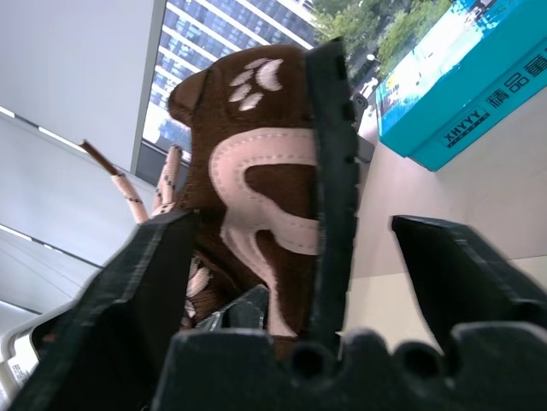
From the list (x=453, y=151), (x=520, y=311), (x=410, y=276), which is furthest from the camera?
(x=453, y=151)

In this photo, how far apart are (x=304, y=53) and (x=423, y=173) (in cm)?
41.3

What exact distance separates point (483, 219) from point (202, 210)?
0.312 meters

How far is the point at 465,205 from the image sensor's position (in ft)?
1.177

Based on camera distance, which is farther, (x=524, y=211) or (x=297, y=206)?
(x=524, y=211)

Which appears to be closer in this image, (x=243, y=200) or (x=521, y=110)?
(x=243, y=200)

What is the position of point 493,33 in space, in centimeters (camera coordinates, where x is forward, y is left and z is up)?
(30.7, -20.6, 15.7)

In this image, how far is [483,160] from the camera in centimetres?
36.6

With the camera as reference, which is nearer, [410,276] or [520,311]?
[520,311]

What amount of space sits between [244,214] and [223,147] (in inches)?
0.90

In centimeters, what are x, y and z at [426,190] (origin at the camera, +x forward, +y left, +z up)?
(43.1, -20.2, 1.8)

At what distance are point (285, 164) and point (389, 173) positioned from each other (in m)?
0.476

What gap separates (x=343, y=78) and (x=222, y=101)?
0.040m

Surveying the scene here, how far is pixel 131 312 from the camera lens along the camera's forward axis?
6.1 centimetres

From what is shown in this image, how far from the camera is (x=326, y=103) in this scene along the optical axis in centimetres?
8.9

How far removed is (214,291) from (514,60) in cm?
35.8

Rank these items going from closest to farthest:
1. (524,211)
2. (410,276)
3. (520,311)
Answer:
(520,311)
(410,276)
(524,211)

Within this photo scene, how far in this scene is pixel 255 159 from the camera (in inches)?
4.11

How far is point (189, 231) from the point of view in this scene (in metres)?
0.094

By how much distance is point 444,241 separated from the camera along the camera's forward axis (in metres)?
0.077

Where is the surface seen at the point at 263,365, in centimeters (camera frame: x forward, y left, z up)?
(4.7, 0.1, -2.3)

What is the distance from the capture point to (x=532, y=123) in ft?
1.089

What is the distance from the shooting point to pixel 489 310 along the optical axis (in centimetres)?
6.4
